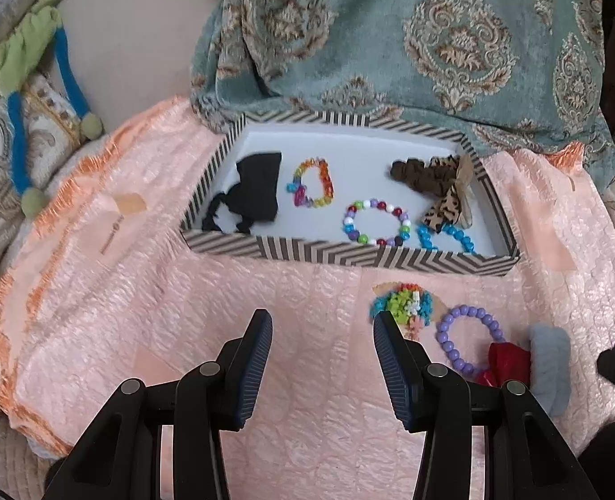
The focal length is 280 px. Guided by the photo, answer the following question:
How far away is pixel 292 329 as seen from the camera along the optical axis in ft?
0.696

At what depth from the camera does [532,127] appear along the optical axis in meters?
0.355

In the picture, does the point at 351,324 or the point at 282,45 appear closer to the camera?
the point at 351,324

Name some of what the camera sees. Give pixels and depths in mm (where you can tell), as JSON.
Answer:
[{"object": "rainbow bracelet", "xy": [314, 182]}, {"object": "blue bracelet", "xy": [446, 235]}, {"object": "peach bedspread", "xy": [307, 408], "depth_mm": 173}, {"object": "black hair tie", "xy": [254, 193]}, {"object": "teal patterned blanket", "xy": [414, 41], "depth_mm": 328}, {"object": "striped tray", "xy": [347, 258], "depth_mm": 237}]

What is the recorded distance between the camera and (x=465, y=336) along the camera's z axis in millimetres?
199

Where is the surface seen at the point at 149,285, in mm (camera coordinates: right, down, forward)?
(-142, 31, 216)

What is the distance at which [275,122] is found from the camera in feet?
1.211

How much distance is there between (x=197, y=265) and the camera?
0.815ft

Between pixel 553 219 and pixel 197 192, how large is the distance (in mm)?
468

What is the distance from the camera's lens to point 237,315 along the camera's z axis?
21.9 cm

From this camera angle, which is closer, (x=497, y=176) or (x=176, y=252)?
(x=176, y=252)

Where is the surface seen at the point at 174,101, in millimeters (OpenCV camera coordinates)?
(-287, -315, 475)

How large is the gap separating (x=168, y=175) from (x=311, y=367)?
315mm

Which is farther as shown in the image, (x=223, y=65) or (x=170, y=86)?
(x=170, y=86)

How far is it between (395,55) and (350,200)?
0.284m

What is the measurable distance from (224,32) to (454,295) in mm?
492

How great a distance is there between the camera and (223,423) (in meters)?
0.062

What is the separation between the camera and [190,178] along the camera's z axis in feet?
1.009
